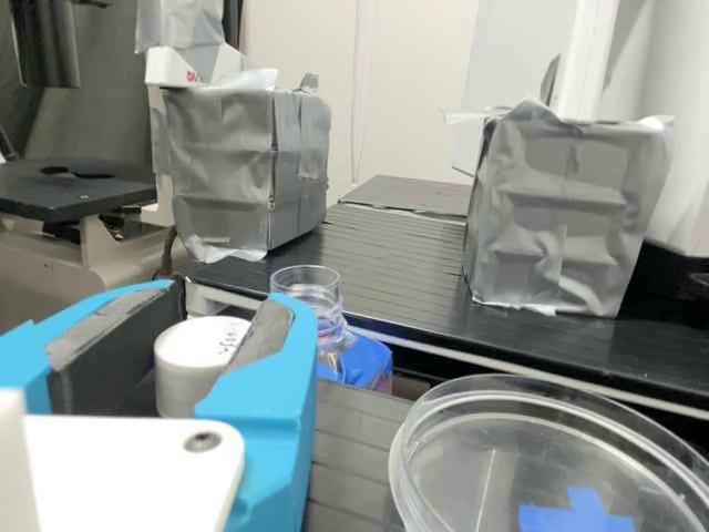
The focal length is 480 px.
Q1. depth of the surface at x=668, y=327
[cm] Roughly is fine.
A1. around 29cm

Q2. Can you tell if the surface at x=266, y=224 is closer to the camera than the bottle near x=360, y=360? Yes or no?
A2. no

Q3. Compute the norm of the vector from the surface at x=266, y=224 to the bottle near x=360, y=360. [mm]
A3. around 151mm

